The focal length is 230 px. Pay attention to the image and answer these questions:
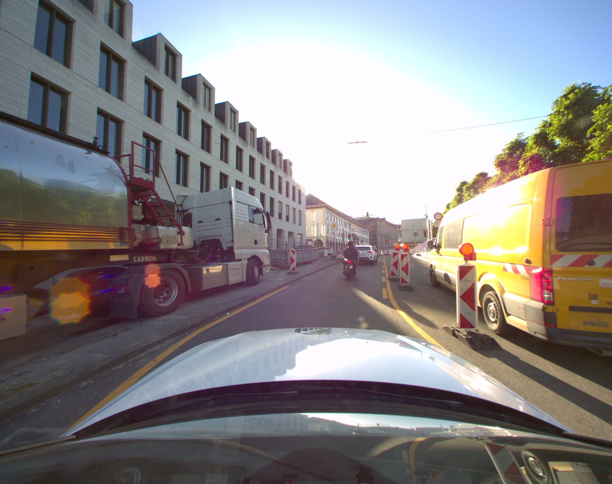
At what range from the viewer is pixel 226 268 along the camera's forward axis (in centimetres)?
691

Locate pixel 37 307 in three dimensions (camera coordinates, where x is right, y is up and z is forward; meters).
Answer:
(-3.71, -0.90, 3.11)

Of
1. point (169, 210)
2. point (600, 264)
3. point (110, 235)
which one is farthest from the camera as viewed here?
point (169, 210)

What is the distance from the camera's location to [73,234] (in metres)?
3.58

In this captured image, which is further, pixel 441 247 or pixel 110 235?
pixel 441 247

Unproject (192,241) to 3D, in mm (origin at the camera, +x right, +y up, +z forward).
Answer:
(-3412, -30, 6609)

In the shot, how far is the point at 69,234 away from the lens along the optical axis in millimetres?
3551

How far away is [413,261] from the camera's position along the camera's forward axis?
19.6 meters

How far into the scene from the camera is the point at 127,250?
191 inches

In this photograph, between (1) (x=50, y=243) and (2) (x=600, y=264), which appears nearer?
(2) (x=600, y=264)

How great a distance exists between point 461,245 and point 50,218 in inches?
299

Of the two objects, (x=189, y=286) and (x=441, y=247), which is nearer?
(x=189, y=286)

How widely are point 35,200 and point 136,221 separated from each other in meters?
1.58

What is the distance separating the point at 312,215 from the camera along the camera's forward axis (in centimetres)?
5471

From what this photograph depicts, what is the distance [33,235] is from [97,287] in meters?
1.75

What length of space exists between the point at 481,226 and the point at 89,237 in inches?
273

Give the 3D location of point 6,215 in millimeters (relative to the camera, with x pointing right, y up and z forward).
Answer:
(-3929, 318, 2958)

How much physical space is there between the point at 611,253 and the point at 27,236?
7262mm

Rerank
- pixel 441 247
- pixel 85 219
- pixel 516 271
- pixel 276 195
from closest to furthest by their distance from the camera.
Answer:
pixel 516 271 < pixel 85 219 < pixel 441 247 < pixel 276 195

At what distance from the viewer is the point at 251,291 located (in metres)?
7.13

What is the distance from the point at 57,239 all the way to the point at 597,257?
709cm

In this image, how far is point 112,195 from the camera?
4.22 metres

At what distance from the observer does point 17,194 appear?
3053mm
